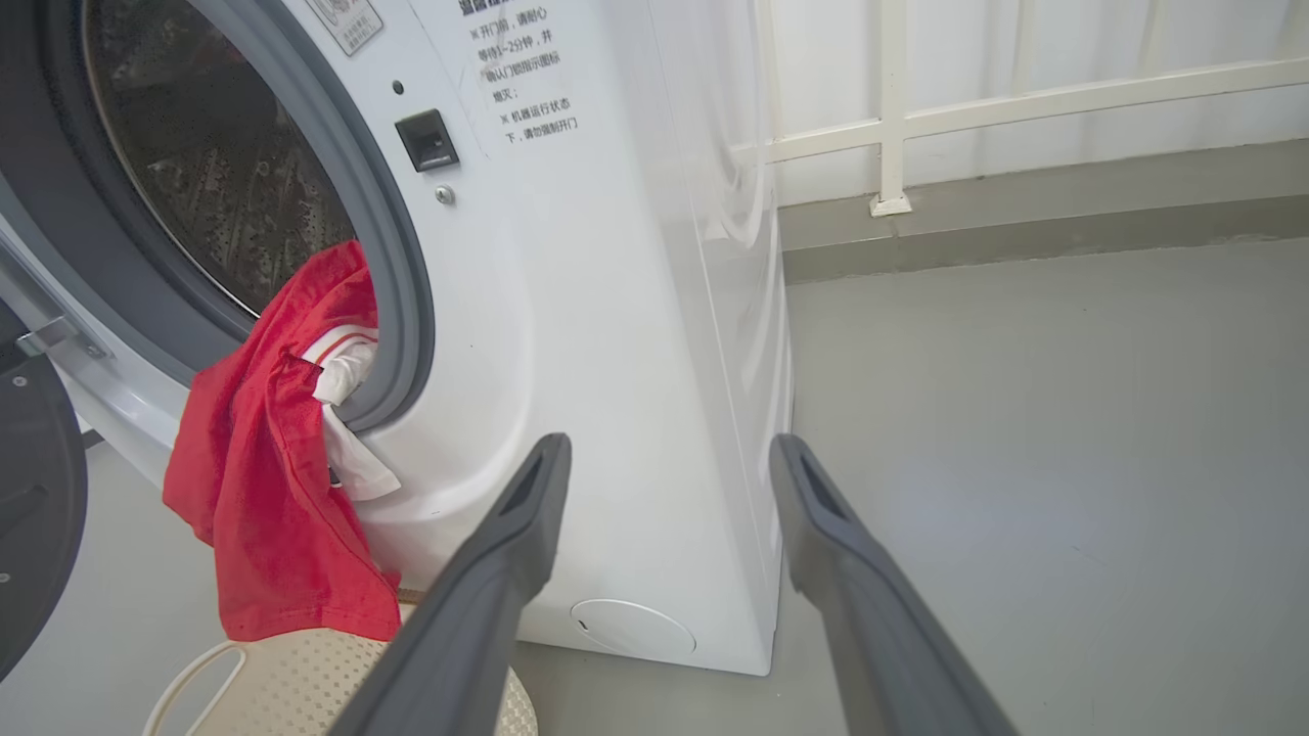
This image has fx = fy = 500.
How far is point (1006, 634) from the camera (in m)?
0.410
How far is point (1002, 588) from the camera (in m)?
0.441
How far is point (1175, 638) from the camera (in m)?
0.372
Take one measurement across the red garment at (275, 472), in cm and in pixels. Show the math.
Real size ≈ 25.2 cm
Endpoints: (263, 312), (287, 631)
Apparent size = √((287 − 263)² + (631 − 312)²) = 320 px
